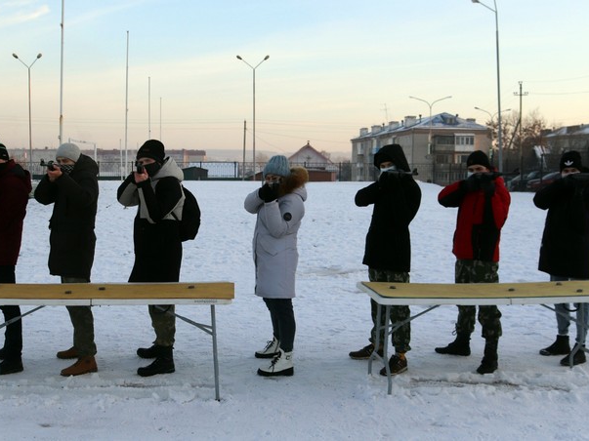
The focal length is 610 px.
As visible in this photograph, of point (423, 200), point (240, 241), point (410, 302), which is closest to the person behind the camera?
point (410, 302)

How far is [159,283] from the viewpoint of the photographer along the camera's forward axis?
4.57m

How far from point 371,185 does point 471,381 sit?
1.66 m

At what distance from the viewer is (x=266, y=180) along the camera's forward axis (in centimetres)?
473

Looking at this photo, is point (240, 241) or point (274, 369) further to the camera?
point (240, 241)

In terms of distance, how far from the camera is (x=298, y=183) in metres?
4.76

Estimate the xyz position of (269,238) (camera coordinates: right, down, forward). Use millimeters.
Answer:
(-197, 140, 4743)

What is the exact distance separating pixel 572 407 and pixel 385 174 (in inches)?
83.3

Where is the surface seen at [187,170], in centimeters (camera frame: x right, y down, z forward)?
(-792, -371, 4511)

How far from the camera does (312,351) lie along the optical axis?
539 cm

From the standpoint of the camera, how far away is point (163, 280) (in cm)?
475

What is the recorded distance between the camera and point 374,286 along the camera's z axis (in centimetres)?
456

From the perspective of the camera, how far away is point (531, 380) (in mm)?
4592

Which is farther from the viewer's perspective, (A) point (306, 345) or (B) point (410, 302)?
(A) point (306, 345)

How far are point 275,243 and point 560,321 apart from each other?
8.68 ft

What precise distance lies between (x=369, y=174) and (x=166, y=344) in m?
74.2

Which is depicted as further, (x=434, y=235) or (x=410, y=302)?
(x=434, y=235)

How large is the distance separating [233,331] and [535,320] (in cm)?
319

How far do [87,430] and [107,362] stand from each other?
4.48ft

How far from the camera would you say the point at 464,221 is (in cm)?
506

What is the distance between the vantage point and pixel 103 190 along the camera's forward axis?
25.5 metres

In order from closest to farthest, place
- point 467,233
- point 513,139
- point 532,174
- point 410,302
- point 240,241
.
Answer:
point 410,302 < point 467,233 < point 240,241 < point 532,174 < point 513,139

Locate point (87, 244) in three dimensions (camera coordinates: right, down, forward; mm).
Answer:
(-1609, 186, 4741)
